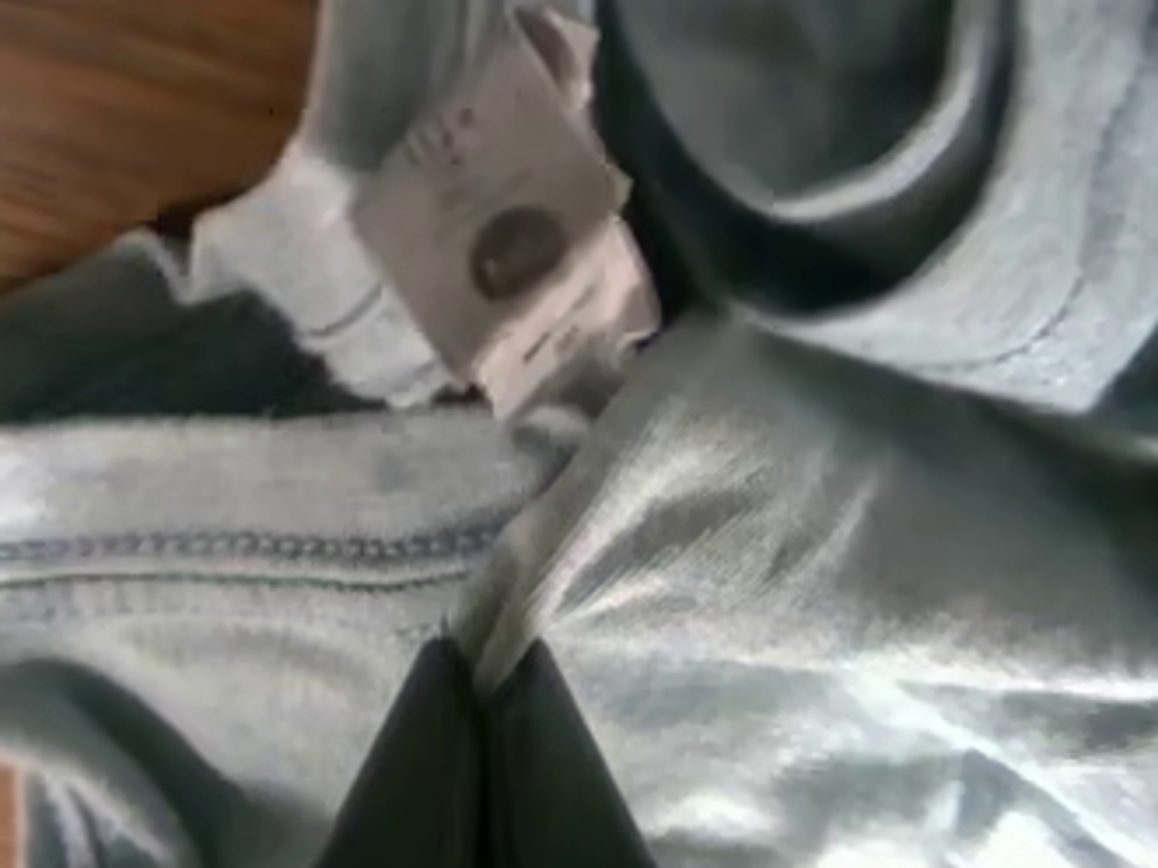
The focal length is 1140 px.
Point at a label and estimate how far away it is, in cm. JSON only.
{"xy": [498, 239], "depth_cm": 10.6}
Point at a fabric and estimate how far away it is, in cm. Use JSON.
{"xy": [1040, 565], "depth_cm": 12.1}
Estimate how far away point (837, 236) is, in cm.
11.3
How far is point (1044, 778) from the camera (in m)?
0.125
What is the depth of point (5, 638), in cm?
12.2
